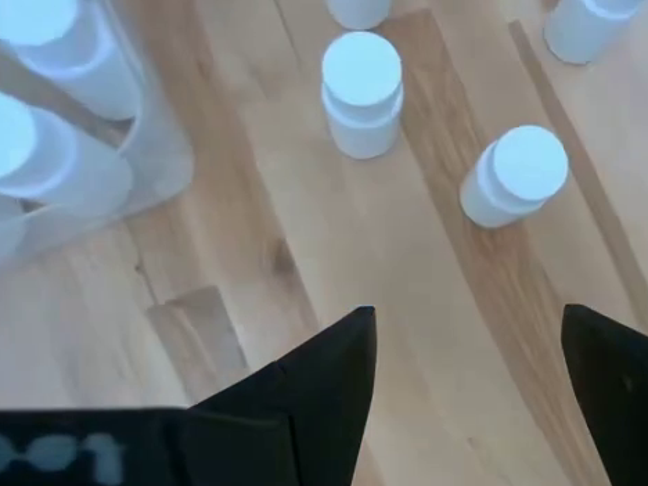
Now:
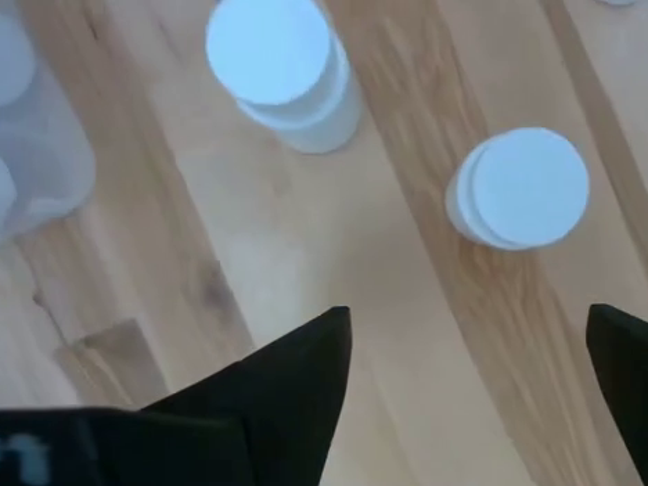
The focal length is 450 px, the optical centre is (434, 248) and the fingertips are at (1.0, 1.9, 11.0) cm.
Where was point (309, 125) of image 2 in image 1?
[375, 127]
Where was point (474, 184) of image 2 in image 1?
[493, 163]
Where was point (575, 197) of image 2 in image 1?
[560, 168]
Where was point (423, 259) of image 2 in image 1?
[443, 239]
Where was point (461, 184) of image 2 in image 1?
[481, 169]
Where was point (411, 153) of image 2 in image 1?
[434, 160]
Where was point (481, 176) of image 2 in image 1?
[497, 157]
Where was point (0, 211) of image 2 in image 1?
[118, 197]
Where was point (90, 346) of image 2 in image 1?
[177, 306]
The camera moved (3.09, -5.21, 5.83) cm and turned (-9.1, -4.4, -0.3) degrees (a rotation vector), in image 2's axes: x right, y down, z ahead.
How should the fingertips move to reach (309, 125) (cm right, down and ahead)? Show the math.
In image 1: (375, 127)
Lens distortion: small
With the camera's turn undone = (375, 127) rotated by (9.1, 4.4, 0.3) degrees = (408, 47)
Shift in x = 408 - 309 = 99 px
Pixels from centre = 408 - 434 = -26 px
Depth = (focal length × move right - pixels from centre × move ahead) / shift = (450 × 3.09 - (-26) × 5.83) / 99 = (1390.5 - (-151.58)) / 99 = 1542.08 / 99 = 15.6 cm
Right of the camera = (x - centre x) × depth / focal length = (309 - 434) × 15.6 / 450 = -4.3 cm
Down from the camera = (y - centre y) × depth / focal length = (125 - 248) × 15.6 / 450 = -4.3 cm
From the fingertips = (right, down, depth) - fingertips = (-4.3, -4.3, 15.6) - (1.0, 1.9, 11.0) = (-5.3, -6.2, 4.6) cm
Would closing now pinch that exact spot? no
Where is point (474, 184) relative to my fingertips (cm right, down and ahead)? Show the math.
In image 1: (493, 163)
Lens distortion: small
With the camera's turn undone = (493, 163) rotated by (9.1, 4.4, 0.3) degrees = (533, 85)
Shift in y = 85 - 184 = -99 px
Pixels from centre = 85 - 248 = -163 px
Depth = (focal length × move down - pixels from centre × move ahead) / shift = (450 × (-5.21) - (-163) × 5.83) / (-99) = (-2344.5 - (-950.29)) / (-99) = -1394.21 / (-99) = 14.1 cm
Right of the camera = (x - centre x) × depth / focal length = (474 - 434) × 14.1 / 450 = 1.3 cm
Down from the camera = (y - centre y) × depth / focal length = (184 - 248) × 14.1 / 450 = -2.0 cm
From the fingertips = (right, down, depth) - fingertips = (1.3, -2.0, 14.1) - (1.0, 1.9, 11.0) = (0.3, -3.9, 3.1) cm
Would closing now pinch that exact spot? no
